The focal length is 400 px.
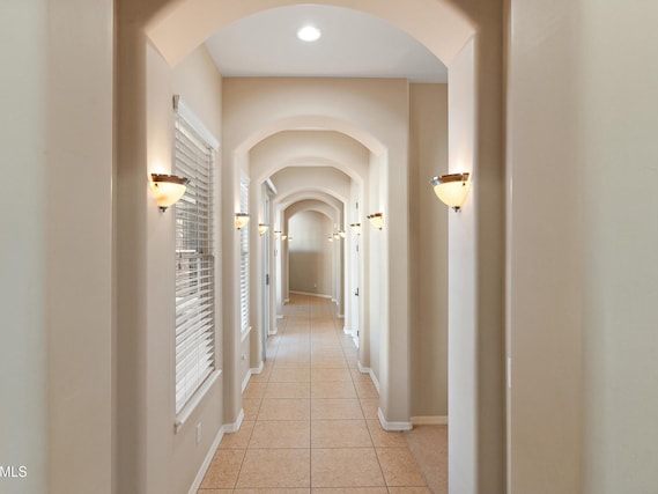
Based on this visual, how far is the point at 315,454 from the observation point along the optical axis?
361 cm

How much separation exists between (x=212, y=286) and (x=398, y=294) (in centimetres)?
179

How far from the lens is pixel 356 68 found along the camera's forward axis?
385cm

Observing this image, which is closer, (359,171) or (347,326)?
(359,171)

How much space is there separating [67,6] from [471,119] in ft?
6.17

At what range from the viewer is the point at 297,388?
17.7 ft

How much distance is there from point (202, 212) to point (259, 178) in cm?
253

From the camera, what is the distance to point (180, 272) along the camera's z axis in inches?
109

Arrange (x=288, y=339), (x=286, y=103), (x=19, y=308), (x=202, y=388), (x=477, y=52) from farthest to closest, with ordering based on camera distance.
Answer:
(x=288, y=339), (x=286, y=103), (x=202, y=388), (x=477, y=52), (x=19, y=308)

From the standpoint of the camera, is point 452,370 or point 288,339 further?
point 288,339

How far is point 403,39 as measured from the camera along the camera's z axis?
3333 mm

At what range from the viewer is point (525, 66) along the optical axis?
1.05 metres

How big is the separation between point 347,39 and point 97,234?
9.73 feet

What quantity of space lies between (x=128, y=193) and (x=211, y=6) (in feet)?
3.60

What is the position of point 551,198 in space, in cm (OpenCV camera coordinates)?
(51, -11, 95)

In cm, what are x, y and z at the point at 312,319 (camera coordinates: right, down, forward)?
(-44, 194, 1069)

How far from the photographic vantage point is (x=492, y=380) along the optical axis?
207 centimetres

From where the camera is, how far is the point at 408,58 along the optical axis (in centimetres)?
367

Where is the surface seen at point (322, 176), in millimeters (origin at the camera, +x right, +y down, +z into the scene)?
(-152, -1483, 8461)

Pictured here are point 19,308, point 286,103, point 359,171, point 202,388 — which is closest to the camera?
point 19,308

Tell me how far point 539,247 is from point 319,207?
41.8 ft

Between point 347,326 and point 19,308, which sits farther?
point 347,326

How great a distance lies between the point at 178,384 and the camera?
2687 millimetres
